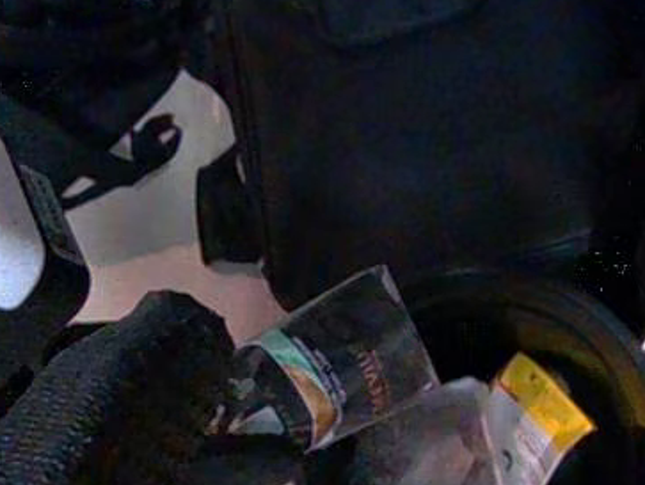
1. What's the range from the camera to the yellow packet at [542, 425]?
0.537 m
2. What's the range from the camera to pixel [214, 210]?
0.787 m
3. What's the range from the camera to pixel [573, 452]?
0.529 m
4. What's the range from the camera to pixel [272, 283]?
0.542 m
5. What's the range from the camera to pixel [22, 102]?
0.720 m
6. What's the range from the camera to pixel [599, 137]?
0.506 m
